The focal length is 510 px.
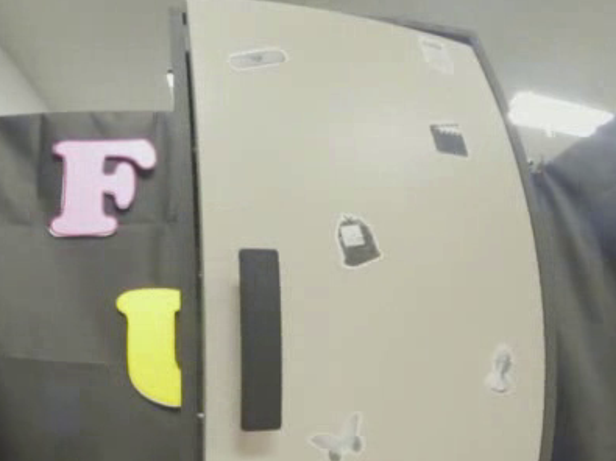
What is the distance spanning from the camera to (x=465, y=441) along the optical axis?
0.443 metres

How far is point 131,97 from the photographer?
3.528 metres

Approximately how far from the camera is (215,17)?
0.554 meters

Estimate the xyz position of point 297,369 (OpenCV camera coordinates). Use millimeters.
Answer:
(-6, 135, 416)

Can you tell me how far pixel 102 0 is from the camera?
8.253ft

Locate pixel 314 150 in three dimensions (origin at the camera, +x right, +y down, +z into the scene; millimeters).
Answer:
(10, -92, 506)

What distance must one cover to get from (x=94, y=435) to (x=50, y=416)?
0.115 meters

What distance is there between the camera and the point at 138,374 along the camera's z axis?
3.609ft

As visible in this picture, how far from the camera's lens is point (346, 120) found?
1.749 ft

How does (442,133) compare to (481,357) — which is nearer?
(481,357)

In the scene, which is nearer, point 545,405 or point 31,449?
point 545,405

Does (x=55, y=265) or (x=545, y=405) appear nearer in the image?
(x=545, y=405)

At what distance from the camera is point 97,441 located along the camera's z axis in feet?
3.086

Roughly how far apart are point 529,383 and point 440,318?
0.140 meters

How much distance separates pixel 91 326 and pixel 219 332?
2.857ft

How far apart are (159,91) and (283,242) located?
3.417 metres

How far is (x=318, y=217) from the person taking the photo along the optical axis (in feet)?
1.566

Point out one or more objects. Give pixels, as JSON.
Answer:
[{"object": "cabinet door", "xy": [362, 338]}]
